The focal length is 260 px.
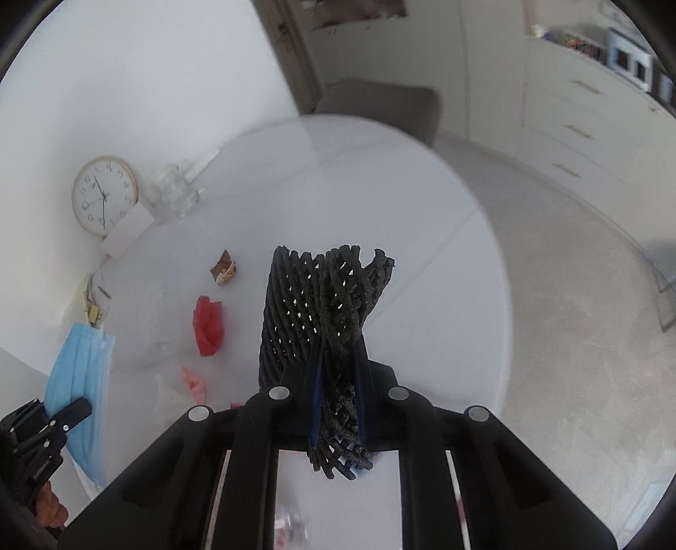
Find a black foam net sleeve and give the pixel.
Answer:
(325, 305)

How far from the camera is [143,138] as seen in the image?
1.801 ft

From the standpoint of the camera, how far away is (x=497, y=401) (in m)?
0.226

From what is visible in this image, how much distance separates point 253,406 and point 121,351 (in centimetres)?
56.7

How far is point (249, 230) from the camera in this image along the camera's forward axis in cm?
46.8

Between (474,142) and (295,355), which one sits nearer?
(295,355)

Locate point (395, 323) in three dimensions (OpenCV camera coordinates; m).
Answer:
(0.070, 0.054, 0.307)

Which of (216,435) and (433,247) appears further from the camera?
(433,247)

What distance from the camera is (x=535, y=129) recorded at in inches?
41.21

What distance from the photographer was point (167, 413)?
31.0 cm

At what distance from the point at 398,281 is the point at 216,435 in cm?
29.9

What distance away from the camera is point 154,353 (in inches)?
14.96

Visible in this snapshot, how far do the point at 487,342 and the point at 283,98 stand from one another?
1011mm

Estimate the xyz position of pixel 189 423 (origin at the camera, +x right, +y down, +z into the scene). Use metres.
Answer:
(-0.045, 0.044, 0.062)

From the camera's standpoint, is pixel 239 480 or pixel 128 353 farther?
pixel 128 353

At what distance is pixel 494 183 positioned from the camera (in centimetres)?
133.7

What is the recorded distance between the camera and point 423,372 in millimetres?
267

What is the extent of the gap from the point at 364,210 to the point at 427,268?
151 millimetres
